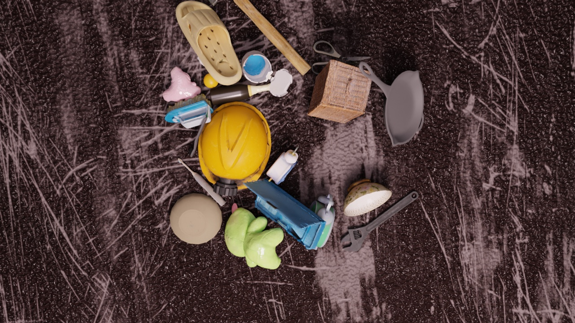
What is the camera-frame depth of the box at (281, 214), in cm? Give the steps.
Opposite edges: (244, 183), (318, 241)
Real size across the line of sight ≈ 25.1 cm
Size in pixels = √((318 − 244)² + (241 − 183)²) = 94 px
Focal length ≈ 410 px
Depth = focal length × real size / size in pixels = 410 × 25.1 / 94 = 109.5 cm
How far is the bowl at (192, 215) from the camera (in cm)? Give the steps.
Opposite edges: (169, 218), (222, 218)
Real size across the line of sight ≈ 15.2 cm
Size in pixels = 222 − 169 = 53 px
Depth = focal length × real size / size in pixels = 410 × 15.2 / 53 = 117.6 cm
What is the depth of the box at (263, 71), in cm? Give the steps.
Opposite edges: (243, 74), (291, 75)
Real size across the line of sight ≈ 12.7 cm
Size in pixels = √((291 − 243)² + (75 − 74)²) = 48 px
Depth = focal length × real size / size in pixels = 410 × 12.7 / 48 = 108.5 cm
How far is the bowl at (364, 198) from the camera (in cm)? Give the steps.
Opposite edges: (343, 211), (391, 191)
Real size across the line of sight ≈ 14.7 cm
Size in pixels = √((391 − 343)² + (211 − 191)²) = 52 px
Depth = focal length × real size / size in pixels = 410 × 14.7 / 52 = 115.9 cm
